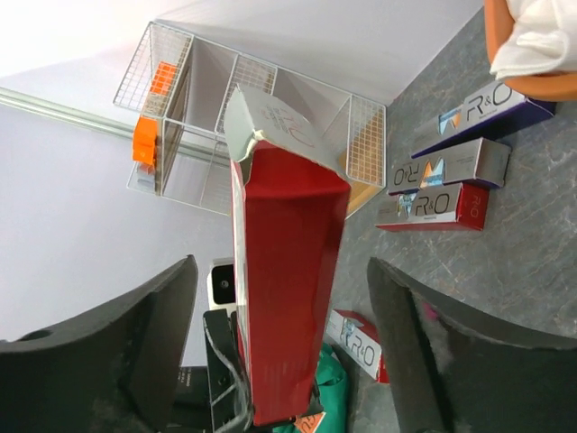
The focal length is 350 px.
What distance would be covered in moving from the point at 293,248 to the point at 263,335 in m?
0.057

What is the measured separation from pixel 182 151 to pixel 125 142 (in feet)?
0.488

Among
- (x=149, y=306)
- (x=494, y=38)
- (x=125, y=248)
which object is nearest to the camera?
(x=149, y=306)

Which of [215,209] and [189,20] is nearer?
[189,20]

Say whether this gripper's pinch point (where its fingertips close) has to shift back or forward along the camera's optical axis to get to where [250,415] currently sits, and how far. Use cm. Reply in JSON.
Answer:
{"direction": "forward", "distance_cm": 6.4}

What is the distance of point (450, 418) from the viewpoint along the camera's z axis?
0.074 meters

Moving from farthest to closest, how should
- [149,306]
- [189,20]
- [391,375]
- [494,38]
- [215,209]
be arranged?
[215,209], [189,20], [494,38], [391,375], [149,306]

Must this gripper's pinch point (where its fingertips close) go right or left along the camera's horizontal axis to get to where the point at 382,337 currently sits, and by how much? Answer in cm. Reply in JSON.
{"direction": "right", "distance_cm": 3.6}

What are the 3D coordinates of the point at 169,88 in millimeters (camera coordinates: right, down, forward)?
(-195, -213, 581)

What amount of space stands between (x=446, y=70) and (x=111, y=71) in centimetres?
66.7

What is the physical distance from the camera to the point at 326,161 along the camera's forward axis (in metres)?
0.122

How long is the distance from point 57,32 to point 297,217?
2.609 feet

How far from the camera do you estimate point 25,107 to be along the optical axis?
870 mm

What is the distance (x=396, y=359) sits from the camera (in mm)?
109

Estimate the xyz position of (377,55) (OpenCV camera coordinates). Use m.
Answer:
(0.160, -0.287, 0.621)

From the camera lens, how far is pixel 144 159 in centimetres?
64.6

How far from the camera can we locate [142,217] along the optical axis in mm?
882

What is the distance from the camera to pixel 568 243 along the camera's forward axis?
312 mm

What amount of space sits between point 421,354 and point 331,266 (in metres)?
0.056

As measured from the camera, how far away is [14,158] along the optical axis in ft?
2.779

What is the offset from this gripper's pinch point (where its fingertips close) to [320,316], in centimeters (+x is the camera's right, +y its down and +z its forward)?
(1.7, 2.5, 1.4)

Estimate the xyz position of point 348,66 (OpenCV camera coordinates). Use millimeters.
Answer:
(115, -281, 654)

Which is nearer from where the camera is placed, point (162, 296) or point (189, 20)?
point (162, 296)

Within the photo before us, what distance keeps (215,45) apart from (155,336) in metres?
0.662

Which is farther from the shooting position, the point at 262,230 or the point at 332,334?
the point at 332,334

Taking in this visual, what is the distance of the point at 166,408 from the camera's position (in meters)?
0.106

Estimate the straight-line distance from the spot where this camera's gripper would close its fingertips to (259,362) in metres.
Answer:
0.063
